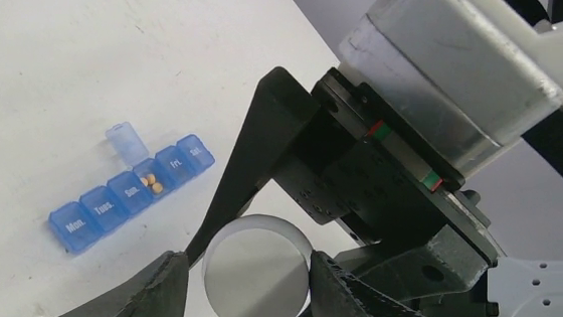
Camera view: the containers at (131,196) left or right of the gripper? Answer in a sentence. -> To grasp the containers at (131,196), the jaws have to slide left.
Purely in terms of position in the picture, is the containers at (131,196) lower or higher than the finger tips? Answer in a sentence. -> In the picture, the containers at (131,196) appears higher than the finger tips.
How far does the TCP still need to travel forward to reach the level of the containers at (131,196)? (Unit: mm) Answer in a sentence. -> Moving straight along its axis, the tool tip reaches the level of the containers at (131,196) after 154 millimetres.
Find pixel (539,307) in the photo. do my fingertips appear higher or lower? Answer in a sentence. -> The fingertips are higher in the photo.
